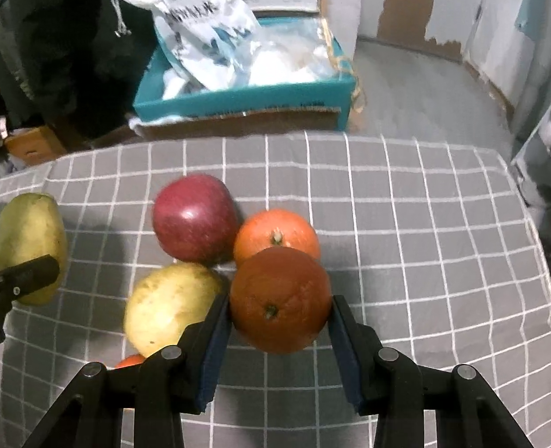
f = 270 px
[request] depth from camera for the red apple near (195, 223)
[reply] Approx. 17.5 cm
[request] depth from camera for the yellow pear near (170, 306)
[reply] Approx. 15.7 cm
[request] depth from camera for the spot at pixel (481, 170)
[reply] Approx. 23.9 cm
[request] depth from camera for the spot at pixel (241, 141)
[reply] Approx. 25.4 cm
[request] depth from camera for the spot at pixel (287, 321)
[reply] Approx. 9.4 cm
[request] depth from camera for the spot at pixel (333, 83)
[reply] Approx. 36.2 cm
